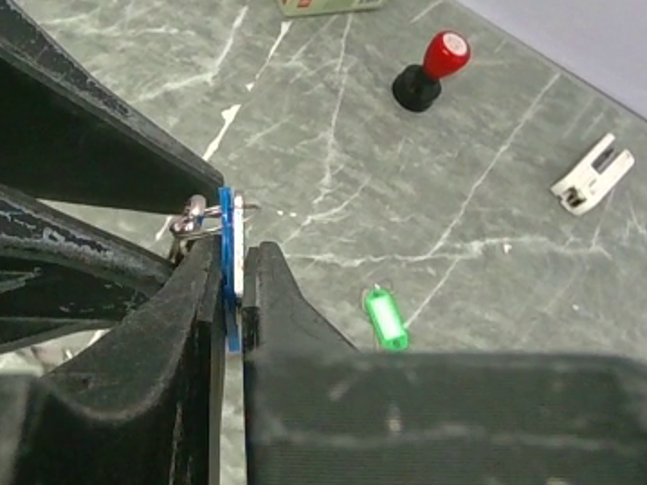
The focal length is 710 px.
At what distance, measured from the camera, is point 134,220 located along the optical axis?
485 mm

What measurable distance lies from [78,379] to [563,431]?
0.055 m

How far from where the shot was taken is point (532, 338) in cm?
59.3

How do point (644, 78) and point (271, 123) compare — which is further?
point (644, 78)

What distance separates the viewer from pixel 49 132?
15.0 centimetres

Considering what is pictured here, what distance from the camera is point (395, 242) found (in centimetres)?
57.7

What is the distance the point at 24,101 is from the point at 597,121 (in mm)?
713

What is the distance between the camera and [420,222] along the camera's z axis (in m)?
0.595

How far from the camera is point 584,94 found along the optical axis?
76.9cm

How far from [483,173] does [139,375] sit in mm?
601

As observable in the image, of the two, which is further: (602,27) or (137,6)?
(602,27)

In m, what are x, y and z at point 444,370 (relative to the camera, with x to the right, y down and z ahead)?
(0.006, 0.006, 0.036)

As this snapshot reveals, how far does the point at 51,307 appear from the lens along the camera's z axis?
146mm

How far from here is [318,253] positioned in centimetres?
54.1

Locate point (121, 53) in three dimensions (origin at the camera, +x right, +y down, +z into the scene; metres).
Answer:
(-0.160, -0.149, 0.539)

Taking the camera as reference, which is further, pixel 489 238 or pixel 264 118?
pixel 489 238

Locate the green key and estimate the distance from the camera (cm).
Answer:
(384, 320), 53.5 cm

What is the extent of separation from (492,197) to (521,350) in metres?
0.139
